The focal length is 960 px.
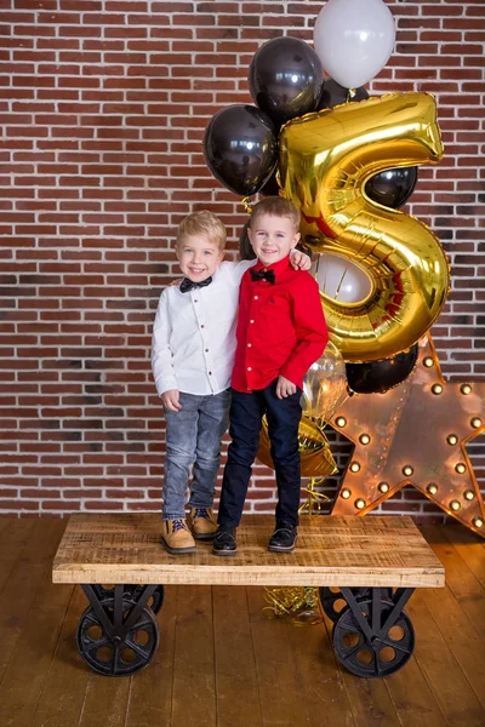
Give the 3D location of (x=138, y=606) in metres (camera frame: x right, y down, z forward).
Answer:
(-0.30, 0.70, 2.76)

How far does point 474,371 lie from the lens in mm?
4188

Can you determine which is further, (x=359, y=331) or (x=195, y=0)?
(x=195, y=0)

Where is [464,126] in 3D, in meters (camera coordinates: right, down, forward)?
(0.94, -1.00, 4.05)

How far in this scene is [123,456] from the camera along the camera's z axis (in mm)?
4184

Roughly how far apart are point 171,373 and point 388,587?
0.89 m

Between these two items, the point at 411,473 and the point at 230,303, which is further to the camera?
the point at 411,473

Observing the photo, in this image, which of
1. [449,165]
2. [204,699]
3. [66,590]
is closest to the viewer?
[204,699]

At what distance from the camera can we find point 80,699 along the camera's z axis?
8.66 ft

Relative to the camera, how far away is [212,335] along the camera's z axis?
2.83 meters

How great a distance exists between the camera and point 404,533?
9.86ft

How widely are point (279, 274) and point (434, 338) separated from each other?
160 centimetres

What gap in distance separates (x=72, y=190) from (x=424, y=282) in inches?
69.4

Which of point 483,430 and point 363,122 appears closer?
point 363,122

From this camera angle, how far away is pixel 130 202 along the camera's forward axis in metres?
4.05

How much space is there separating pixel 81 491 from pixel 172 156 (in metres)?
1.49

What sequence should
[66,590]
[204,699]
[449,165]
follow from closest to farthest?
1. [204,699]
2. [66,590]
3. [449,165]

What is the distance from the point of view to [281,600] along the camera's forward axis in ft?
10.7

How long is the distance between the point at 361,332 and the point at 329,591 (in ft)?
2.83

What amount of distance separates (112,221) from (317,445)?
1.52m

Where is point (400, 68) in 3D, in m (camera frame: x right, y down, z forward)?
(0.66, -1.23, 4.01)

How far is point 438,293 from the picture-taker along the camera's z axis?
294 centimetres

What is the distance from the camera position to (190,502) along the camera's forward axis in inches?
118
